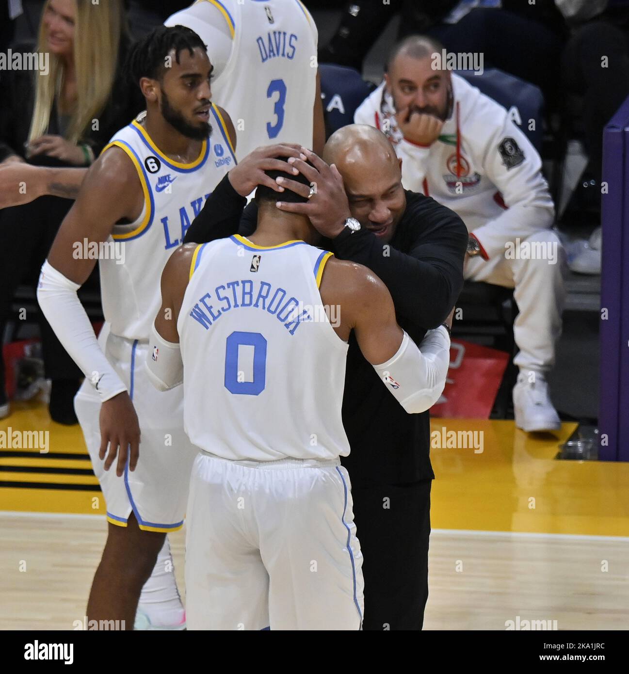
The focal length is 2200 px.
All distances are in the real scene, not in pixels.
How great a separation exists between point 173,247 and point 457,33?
6635mm

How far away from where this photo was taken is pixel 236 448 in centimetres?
460

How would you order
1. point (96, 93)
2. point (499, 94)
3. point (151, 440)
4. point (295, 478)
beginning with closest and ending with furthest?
point (295, 478), point (151, 440), point (96, 93), point (499, 94)

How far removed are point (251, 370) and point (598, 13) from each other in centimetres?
807

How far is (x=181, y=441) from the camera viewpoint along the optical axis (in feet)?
19.8

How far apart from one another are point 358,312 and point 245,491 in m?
0.44

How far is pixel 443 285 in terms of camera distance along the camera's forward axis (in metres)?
4.76

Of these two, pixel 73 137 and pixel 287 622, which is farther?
pixel 73 137

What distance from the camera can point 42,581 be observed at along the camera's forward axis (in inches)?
295

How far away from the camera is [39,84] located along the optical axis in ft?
32.7

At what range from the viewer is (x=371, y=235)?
185 inches

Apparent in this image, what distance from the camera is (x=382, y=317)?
4.53m

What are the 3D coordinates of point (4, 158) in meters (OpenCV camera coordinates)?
(-1.55, -0.89, 11.01)

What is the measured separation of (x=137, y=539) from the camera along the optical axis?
603 centimetres

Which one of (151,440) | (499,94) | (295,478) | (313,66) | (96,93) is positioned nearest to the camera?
(295,478)

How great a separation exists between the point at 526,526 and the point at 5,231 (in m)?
3.72

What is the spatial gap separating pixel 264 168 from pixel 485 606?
2.78 metres

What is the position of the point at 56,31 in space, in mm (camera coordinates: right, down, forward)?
(-1191, -1407, 10141)

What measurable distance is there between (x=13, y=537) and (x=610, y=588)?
7.63 ft

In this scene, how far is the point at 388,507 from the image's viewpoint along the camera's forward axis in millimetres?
5133

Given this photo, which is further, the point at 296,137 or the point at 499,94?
the point at 499,94

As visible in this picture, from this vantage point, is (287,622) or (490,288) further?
(490,288)
